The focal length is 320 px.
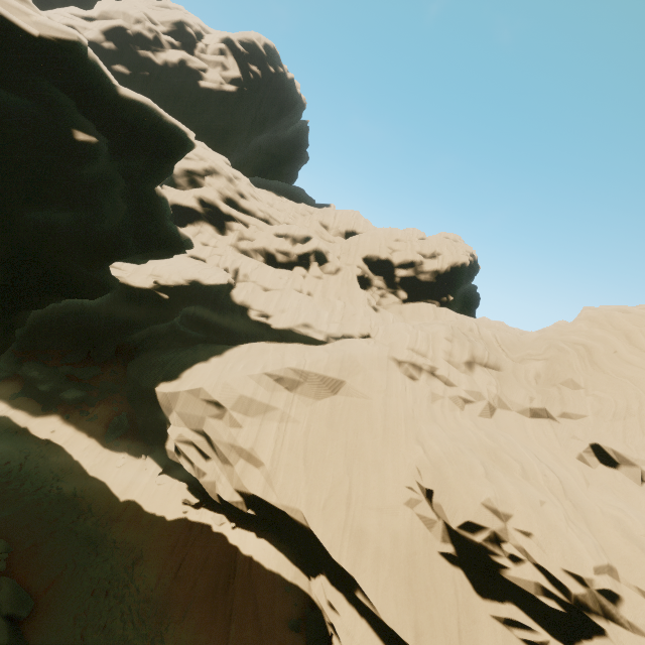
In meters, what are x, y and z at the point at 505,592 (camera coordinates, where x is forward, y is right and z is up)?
(13.16, 7.46, -11.00)

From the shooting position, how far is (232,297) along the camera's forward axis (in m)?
26.4

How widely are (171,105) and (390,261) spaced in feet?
127

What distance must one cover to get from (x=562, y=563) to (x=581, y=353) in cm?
1350

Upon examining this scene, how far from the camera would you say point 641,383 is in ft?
58.8

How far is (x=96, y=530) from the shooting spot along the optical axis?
16.2 meters

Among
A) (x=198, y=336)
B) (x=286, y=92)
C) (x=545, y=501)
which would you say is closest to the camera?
(x=545, y=501)

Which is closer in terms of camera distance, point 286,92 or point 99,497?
point 99,497

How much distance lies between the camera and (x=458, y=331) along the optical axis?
23.9m

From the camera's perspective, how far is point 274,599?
49.1 ft

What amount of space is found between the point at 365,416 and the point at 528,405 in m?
9.87

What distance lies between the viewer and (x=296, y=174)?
73.2 m

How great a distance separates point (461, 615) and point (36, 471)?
72.0 ft

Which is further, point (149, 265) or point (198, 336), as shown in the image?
point (198, 336)

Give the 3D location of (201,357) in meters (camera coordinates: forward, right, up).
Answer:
(23.92, -9.01, -2.58)

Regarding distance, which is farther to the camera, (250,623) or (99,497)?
(99,497)

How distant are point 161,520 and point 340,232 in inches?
1506

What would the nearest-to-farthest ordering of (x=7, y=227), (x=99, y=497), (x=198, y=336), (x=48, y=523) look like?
(x=7, y=227) < (x=48, y=523) < (x=99, y=497) < (x=198, y=336)

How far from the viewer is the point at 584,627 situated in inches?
474

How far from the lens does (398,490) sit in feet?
52.5

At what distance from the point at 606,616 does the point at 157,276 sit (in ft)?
93.6

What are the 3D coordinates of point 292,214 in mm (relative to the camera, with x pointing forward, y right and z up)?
(44281, -4082, 14876)

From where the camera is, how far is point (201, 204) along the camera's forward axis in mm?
33031
